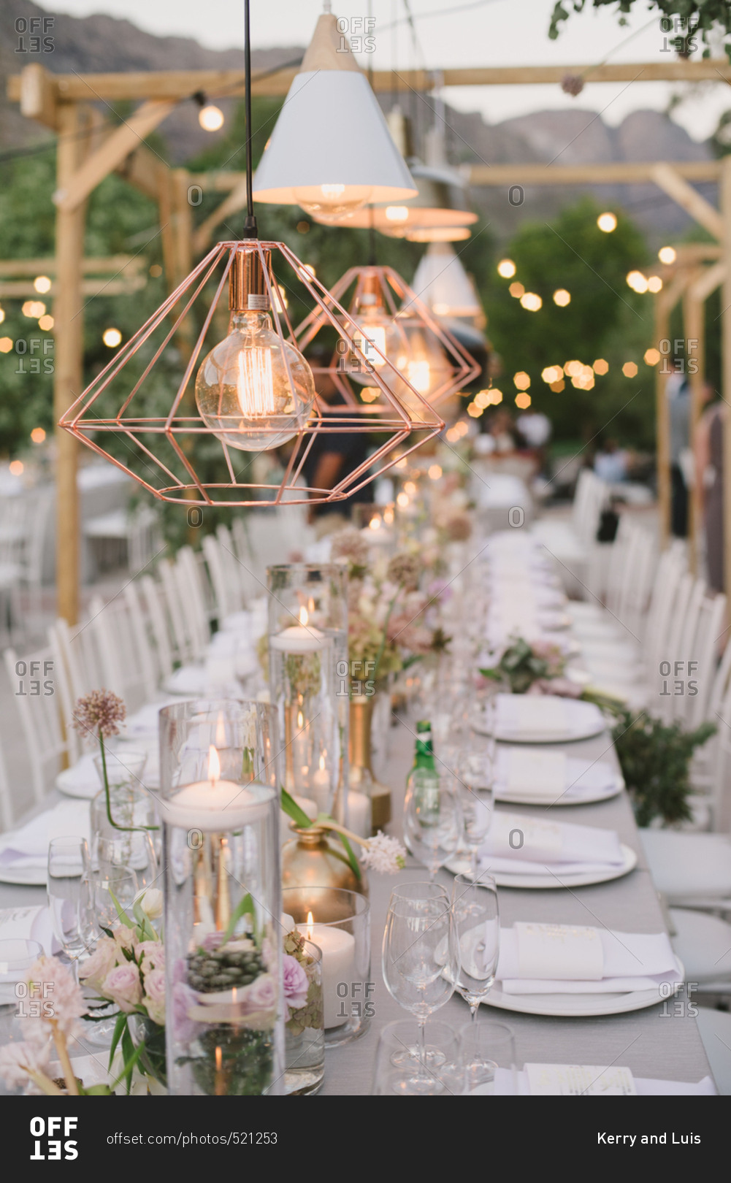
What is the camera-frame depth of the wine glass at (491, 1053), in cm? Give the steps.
Opposite edges: (488, 1022), (488, 1093)
Physical span across the line of sight ≈ 8.4 cm
Apparent span = 1093 − 1022 = 71 px
Focal length ≈ 1130 px
Distance = focal length × physical span / apparent span = 1130 × 8.4 / 71 = 133.7 cm
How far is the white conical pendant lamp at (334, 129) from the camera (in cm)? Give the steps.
Opposite edges: (329, 13), (329, 214)
Physical span across the line of sight ≈ 27.6 cm
Apparent span = 214 − 13 = 201 px
Distance = focal length × physical span / apparent span = 1130 × 27.6 / 201 = 155.2 cm
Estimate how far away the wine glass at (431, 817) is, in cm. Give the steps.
Opposite edges: (431, 770), (431, 878)
Physical span across the line of sight ≈ 16.6 cm
Apparent span = 878 − 770 = 108 px
Distance = focal length × physical span / apparent span = 1130 × 16.6 / 108 = 173.7 cm
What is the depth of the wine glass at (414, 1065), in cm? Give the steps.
Opposite edges: (373, 1074), (464, 1075)
Physical span across the line of sight ≈ 10.5 cm
Apparent span = √((464 − 373)² + (1075 − 1074)²) = 91 px
Distance = focal length × physical span / apparent span = 1130 × 10.5 / 91 = 130.4 cm
